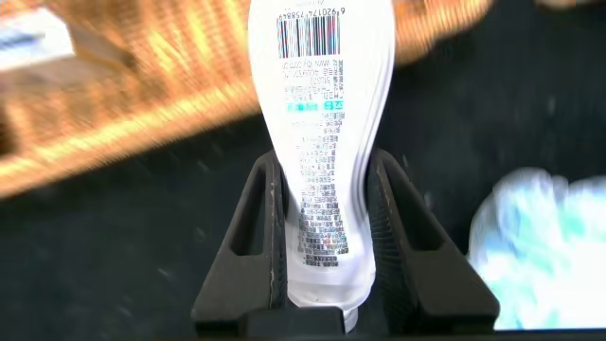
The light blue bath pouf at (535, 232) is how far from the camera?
17.0 centimetres

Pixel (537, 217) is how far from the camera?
17.2 centimetres

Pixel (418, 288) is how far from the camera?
6.9 centimetres

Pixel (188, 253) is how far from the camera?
23.8 centimetres

